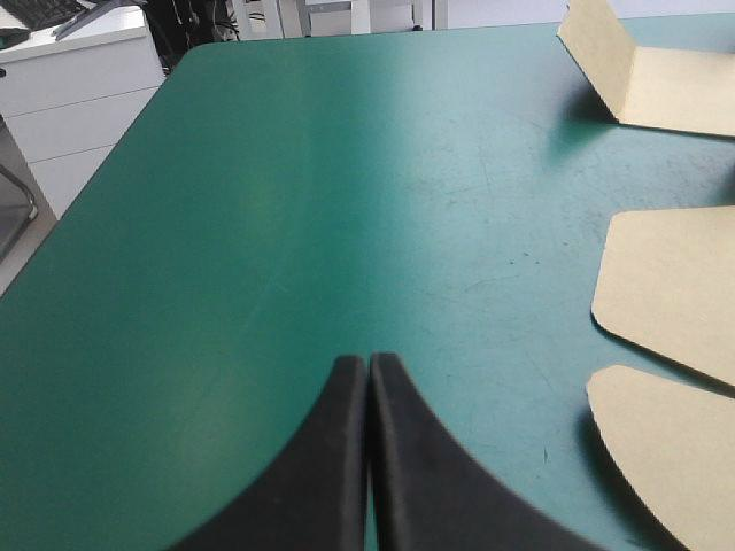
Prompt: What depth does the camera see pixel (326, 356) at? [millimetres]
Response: 330 millimetres

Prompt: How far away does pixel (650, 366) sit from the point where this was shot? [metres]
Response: 0.31 metres

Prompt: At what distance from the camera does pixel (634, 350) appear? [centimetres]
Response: 32 centimetres

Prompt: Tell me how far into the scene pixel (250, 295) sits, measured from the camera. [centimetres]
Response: 37 centimetres

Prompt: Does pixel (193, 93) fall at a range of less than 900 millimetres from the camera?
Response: yes

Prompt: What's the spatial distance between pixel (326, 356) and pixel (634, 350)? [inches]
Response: 7 inches

